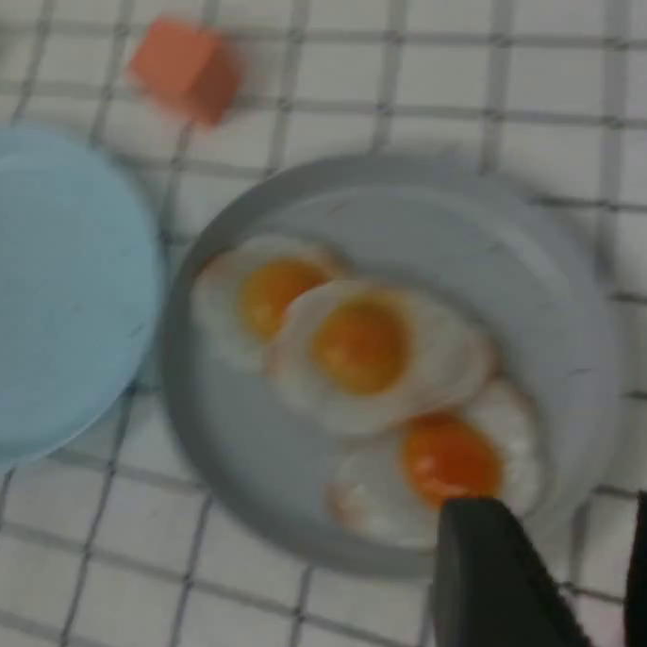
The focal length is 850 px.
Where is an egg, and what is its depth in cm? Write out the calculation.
Location: (380, 356)
Endpoints: (287, 314), (458, 403)
Apparent size = √((458 − 287)² + (403 − 314)²) = 193 px
Actual size ≈ 7.9 cm
Distance from the camera = focal length × actual size ÷ apparent size = 850 × 7.9 ÷ 193 = 34.8 cm
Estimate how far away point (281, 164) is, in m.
0.41
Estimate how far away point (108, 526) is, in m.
0.38
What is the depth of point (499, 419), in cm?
33.5
